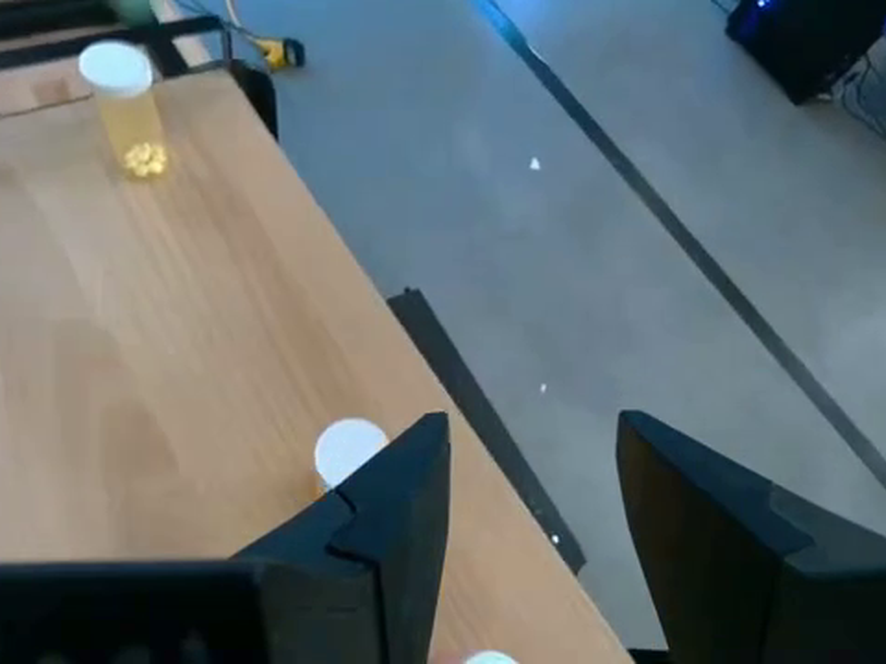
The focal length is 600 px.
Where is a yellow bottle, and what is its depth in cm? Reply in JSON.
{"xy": [115, 63], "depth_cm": 25.3}
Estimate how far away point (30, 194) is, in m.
0.28
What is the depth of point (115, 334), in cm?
26.2
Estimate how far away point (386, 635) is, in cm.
6.2
